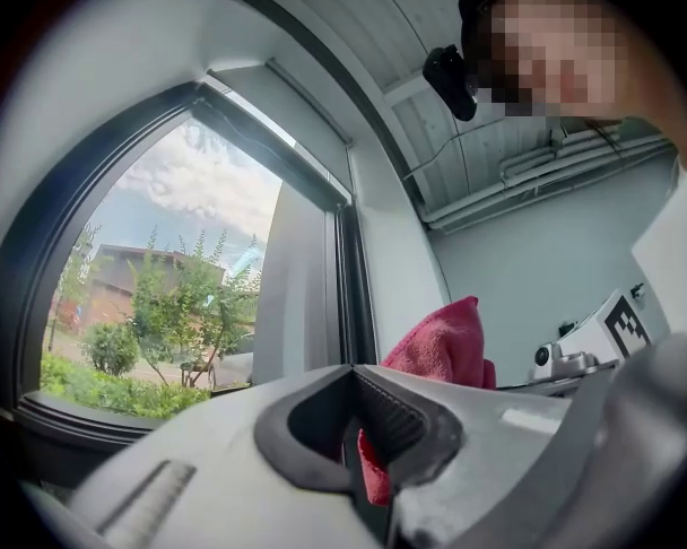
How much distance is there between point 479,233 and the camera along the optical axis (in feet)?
5.393

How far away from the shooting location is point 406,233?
55.2cm

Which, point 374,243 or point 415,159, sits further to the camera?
point 415,159

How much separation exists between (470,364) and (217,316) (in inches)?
99.37

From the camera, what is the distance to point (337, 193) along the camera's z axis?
27.20 inches

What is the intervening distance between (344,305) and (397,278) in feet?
0.615

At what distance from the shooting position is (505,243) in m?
1.431

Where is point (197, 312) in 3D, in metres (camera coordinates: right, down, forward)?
(-1.800, 0.451, 1.706)

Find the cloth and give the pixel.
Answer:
(372,473)

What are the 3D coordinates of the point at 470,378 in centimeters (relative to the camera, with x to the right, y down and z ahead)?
(8.0, 6.6, 8.1)

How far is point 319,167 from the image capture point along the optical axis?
594 millimetres

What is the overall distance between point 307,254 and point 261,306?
0.500 metres

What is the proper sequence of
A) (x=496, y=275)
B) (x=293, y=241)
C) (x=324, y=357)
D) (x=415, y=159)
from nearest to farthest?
(x=324, y=357), (x=293, y=241), (x=415, y=159), (x=496, y=275)

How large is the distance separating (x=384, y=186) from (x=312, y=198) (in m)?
0.317

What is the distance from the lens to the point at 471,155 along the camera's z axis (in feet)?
4.210

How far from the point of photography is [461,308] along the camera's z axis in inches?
4.32

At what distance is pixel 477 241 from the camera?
5.379 ft

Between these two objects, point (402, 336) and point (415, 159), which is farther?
point (415, 159)
